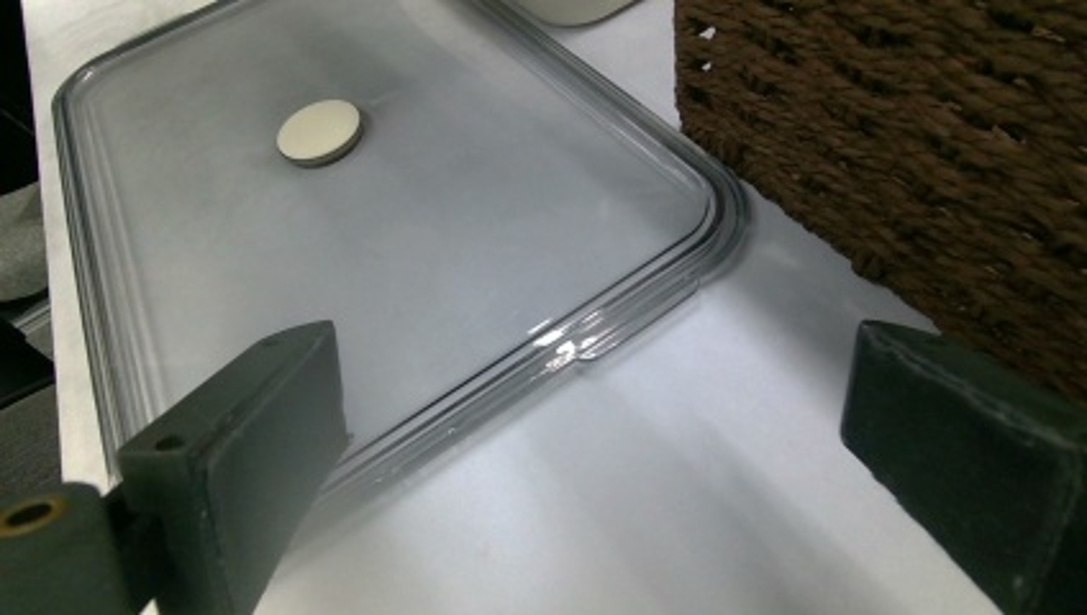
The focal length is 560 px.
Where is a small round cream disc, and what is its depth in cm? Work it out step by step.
Pixel: (319, 137)
Edges: (278, 147), (360, 120)
Apparent size = √((360 - 278)² + (147 - 120)²) = 86 px
Physical size ≈ 3.5 cm
Distance from the camera = focal length · physical size / apparent size = 560 · 3.5 / 86 = 22.8 cm
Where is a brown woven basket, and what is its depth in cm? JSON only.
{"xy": [893, 108], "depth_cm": 12.4}
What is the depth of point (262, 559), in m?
0.067
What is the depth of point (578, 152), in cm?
20.1
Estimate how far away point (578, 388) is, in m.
0.152
